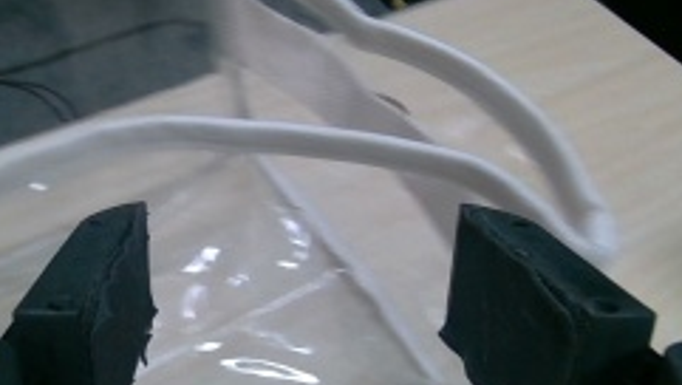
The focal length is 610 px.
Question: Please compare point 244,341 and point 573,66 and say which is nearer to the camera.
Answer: Point 244,341 is nearer.

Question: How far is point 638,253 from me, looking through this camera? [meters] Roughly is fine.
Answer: 0.39 m, roughly.

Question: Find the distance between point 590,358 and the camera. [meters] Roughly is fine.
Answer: 0.07 m or so.

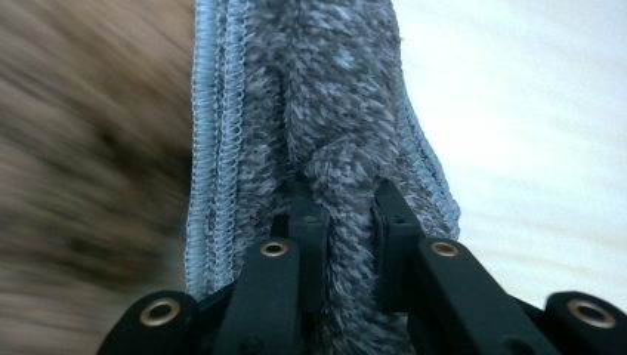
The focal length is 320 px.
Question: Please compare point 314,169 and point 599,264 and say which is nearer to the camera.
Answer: Point 314,169 is nearer.

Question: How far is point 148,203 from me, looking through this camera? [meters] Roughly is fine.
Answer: 0.13 m, roughly.

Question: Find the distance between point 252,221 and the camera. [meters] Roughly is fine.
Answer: 0.10 m or so.

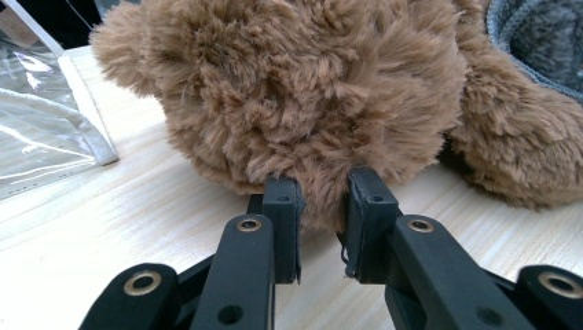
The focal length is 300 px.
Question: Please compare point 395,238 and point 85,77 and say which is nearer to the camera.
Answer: Point 395,238 is nearer.

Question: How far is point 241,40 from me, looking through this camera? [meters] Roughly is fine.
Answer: 0.08 m, roughly.

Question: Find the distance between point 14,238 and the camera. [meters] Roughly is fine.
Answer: 0.14 m or so.

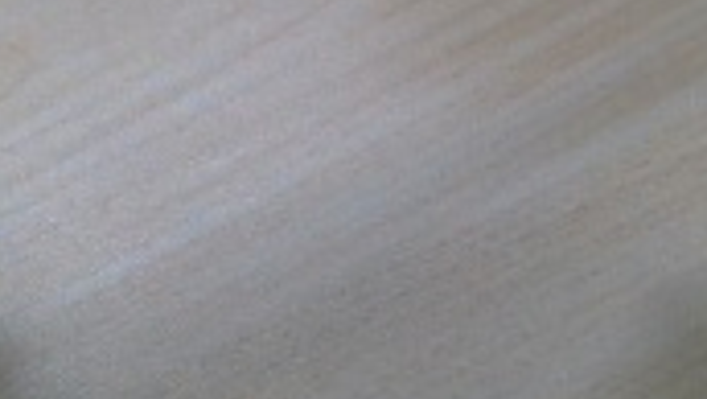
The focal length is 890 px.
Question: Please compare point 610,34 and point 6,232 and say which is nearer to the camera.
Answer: Point 6,232 is nearer.

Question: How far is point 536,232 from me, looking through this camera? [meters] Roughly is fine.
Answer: 0.11 m, roughly.

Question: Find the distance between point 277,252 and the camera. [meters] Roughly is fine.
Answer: 0.10 m or so.

